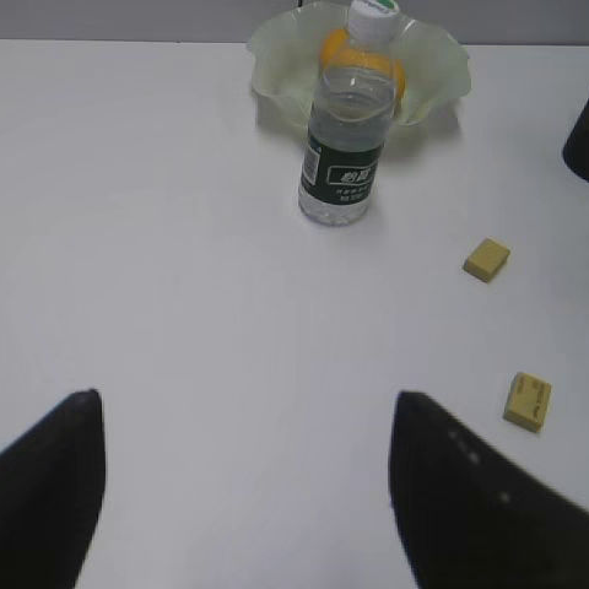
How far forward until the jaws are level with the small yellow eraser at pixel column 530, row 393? 23.3 cm
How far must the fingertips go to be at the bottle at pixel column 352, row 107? 34.5 cm
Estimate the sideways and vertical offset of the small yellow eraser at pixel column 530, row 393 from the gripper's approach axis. Right 18.6 cm, down 13.7 cm
